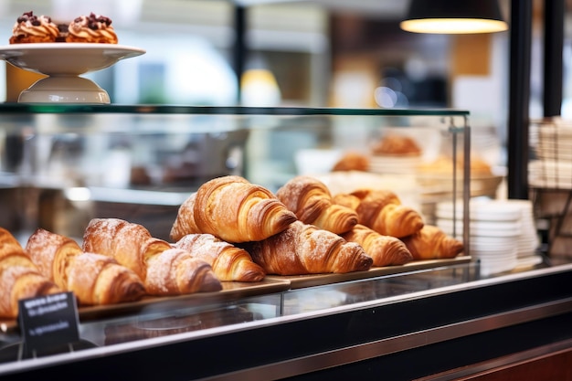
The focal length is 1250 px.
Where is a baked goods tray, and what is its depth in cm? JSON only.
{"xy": [366, 274], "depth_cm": 199.2}
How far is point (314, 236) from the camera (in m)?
1.953
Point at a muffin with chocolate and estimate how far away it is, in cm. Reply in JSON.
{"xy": [91, 29], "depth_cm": 186.7}
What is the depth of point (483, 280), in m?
2.145
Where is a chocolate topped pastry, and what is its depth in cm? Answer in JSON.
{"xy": [34, 29], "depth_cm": 184.3}
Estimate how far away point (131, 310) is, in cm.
170.4
